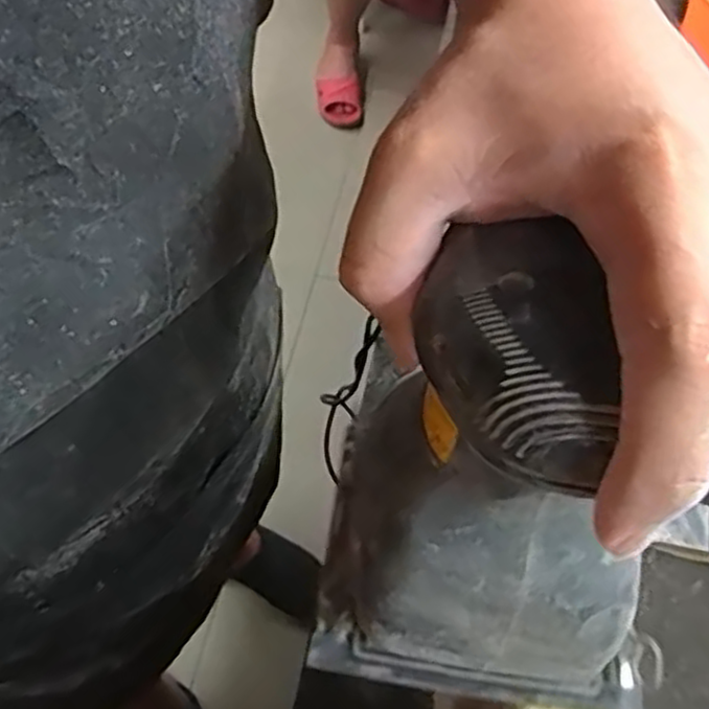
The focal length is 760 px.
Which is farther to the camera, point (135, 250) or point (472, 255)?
point (135, 250)

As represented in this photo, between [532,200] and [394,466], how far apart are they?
3.86 inches

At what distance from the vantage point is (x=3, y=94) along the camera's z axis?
0.190m

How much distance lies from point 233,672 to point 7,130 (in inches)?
47.49

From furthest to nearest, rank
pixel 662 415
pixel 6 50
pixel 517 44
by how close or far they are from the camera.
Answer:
pixel 517 44 > pixel 6 50 > pixel 662 415

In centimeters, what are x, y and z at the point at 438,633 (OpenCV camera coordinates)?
(2.7, 8.8, 24.1)

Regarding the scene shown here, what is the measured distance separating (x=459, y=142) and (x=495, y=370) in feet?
0.206

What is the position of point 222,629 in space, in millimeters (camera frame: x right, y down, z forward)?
(-221, 458, 1276)

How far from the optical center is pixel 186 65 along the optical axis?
227mm

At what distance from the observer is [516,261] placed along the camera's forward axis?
19.7cm

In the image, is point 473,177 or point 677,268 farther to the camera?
point 473,177

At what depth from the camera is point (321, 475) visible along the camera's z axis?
4.430ft

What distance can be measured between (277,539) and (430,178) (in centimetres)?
120.4

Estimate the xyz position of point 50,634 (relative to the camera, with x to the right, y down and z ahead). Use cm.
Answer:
(-16.2, 14.9, 40.7)

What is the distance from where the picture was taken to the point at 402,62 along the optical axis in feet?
6.415

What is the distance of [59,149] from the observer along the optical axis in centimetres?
21.0

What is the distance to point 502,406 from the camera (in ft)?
0.584

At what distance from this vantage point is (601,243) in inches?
7.17

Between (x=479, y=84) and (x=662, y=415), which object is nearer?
(x=662, y=415)

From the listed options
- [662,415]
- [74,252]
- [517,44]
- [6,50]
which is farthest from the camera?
[74,252]

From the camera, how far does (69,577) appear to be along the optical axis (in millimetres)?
360

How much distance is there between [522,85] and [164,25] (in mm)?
102
